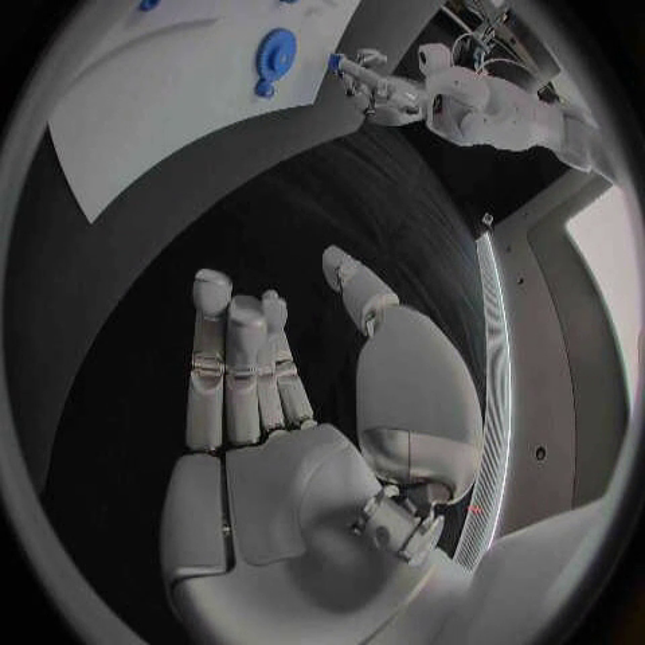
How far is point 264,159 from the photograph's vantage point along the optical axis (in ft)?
0.97

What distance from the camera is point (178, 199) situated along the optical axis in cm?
18.2

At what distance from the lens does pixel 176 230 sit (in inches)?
8.48

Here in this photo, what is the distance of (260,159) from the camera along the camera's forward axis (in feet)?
0.93

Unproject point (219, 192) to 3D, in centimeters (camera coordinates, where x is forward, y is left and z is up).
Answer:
(25.4, 16.8, 17.7)

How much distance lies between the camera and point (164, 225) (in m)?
0.19

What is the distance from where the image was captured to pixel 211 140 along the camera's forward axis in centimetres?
16.5

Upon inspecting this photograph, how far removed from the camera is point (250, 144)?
0.766 feet

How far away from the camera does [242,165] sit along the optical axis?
0.26 metres

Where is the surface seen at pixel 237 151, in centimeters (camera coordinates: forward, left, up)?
(22.0, 12.6, 21.4)

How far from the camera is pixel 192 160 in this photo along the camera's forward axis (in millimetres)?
162
